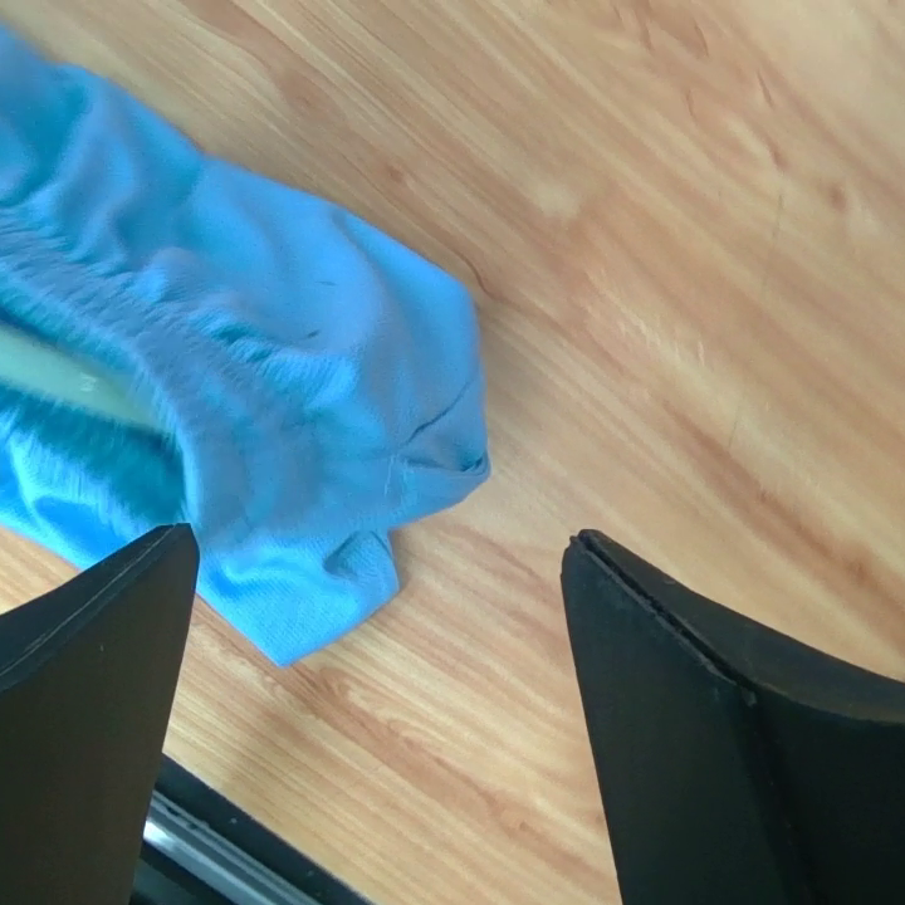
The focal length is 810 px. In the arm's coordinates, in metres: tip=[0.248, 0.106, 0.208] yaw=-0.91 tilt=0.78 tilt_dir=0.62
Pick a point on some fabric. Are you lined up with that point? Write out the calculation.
Fabric: at (71, 221)
Spot straight below the gripper: (362, 460)
Gap right in the picture ≈ -0.099 m
Gap up in the picture ≈ 0.082 m
Picture right, in the arm's axes = (cos(yaw), sin(yaw)) = (cos(-0.91), sin(-0.91)) = (0.614, -0.790)
Picture up, in the arm's axes = (-sin(yaw), cos(yaw)) = (0.790, 0.614)
Move = gap right × picture right + gap up × picture up = -0.099 × (0.614, -0.790) + 0.082 × (0.790, 0.614) = (0.004, 0.129) m
New position = tip + move = (0.248, 0.106) + (0.004, 0.129) = (0.252, 0.235) m
Length of the move = √(0.004² + 0.129²) = 0.129 m
Lined up (within 0.02 m)? 0.129 ≥ 0.02, so no
